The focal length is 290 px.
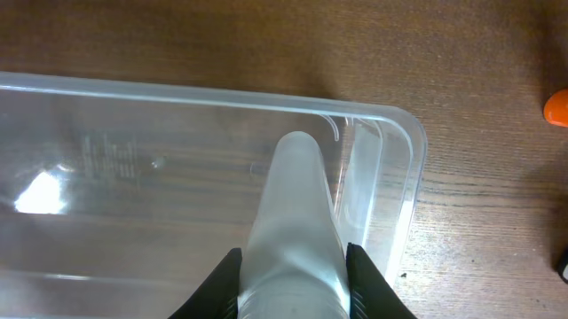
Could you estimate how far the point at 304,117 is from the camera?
0.225m

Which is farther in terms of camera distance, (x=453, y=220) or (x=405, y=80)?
(x=453, y=220)

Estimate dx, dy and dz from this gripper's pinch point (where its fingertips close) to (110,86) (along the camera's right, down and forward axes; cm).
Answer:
(-7.4, -6.6, 2.9)

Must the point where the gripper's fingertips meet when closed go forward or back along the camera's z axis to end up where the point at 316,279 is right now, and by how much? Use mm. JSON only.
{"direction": "back", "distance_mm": 17}

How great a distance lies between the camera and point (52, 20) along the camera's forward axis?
0.659ft

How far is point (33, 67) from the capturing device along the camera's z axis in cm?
21.0

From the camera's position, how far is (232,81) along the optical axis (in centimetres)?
21.4

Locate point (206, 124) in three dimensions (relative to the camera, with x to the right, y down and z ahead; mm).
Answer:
(-59, -26, 225)

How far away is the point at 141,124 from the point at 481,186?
28.5cm

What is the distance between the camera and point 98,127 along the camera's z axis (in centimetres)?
22.4

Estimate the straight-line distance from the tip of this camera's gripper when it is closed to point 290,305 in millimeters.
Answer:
22

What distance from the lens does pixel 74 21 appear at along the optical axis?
0.201 meters

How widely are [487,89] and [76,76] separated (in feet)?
1.017

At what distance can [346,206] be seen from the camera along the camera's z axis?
248mm

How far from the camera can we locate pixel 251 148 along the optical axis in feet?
0.759

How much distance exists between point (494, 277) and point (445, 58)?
21.7 cm

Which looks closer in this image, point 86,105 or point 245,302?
point 245,302

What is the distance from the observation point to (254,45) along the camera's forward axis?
0.207 metres

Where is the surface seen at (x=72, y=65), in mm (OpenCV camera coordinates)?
(-154, -69, 210)

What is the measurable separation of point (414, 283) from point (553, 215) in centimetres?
13.5

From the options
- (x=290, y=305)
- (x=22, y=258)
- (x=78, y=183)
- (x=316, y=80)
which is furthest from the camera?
(x=22, y=258)

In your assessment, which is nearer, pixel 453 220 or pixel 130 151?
pixel 130 151

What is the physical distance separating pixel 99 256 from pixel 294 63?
243 mm

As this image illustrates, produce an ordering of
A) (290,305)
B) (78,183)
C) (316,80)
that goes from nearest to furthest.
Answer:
(290,305) < (316,80) < (78,183)

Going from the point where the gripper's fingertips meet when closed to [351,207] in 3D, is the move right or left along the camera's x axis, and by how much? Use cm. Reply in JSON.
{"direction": "right", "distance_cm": 6.0}

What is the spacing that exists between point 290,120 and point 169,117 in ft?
0.307

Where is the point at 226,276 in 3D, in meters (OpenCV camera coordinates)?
(-0.014, 0.030, 0.073)
